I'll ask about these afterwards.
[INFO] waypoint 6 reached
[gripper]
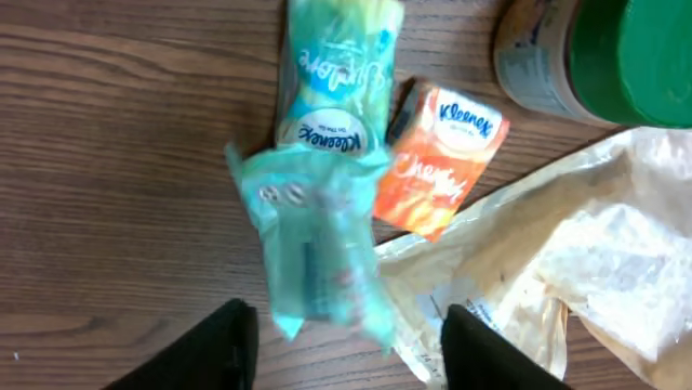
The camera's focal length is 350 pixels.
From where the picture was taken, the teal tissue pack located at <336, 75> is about 15.5 centimeters away.
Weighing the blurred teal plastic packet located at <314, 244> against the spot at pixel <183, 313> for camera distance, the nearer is the blurred teal plastic packet located at <314, 244>.
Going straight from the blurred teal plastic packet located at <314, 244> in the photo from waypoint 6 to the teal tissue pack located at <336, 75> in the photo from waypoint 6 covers 7.5 centimeters.
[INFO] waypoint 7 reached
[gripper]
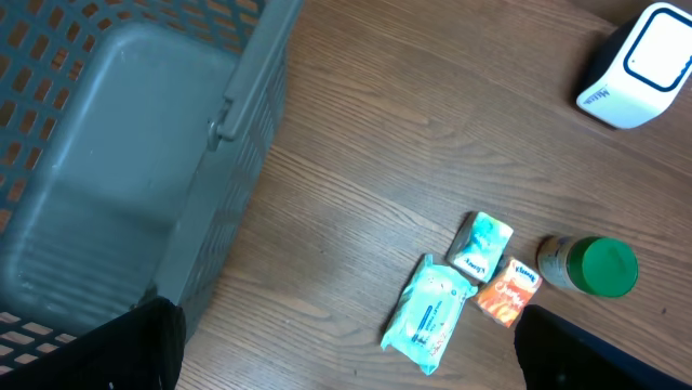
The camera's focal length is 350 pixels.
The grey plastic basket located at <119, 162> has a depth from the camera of 41.3 centimeters.
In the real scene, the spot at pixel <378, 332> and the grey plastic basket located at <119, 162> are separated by 37.5 centimeters, point to point.
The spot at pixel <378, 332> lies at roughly 43.9 centimeters from the camera.
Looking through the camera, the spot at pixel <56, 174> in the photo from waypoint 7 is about 40.4 centimeters away.
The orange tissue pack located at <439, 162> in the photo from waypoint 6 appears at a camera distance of 17.3 centimeters.
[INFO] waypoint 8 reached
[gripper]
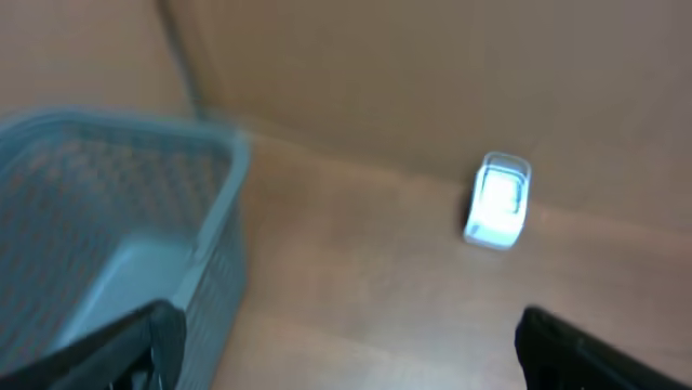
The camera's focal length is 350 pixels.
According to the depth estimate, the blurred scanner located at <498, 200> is 61.6 centimeters from the camera.
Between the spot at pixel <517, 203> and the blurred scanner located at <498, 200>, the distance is 3.4 centimeters.
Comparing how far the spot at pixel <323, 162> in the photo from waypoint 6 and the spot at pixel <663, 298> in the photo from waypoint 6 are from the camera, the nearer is the spot at pixel <323, 162> in the photo from waypoint 6.
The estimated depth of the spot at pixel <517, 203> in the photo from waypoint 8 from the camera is 61.3 centimeters.
